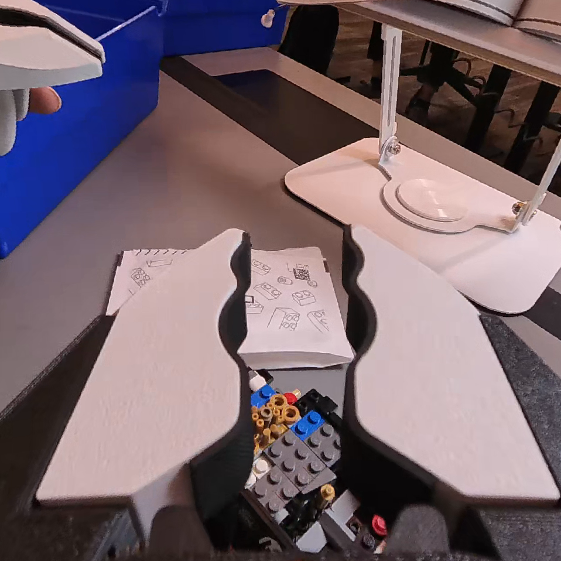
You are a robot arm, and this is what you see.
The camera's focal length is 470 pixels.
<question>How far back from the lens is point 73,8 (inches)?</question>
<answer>18.0 inches</answer>
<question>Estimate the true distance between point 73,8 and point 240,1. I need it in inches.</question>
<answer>9.7 inches</answer>
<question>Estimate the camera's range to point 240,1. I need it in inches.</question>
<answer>24.4 inches</answer>
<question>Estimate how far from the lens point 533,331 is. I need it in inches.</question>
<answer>12.2 inches</answer>
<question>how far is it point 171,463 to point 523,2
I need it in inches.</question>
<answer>11.6 inches</answer>
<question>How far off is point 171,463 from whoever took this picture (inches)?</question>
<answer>2.7 inches</answer>
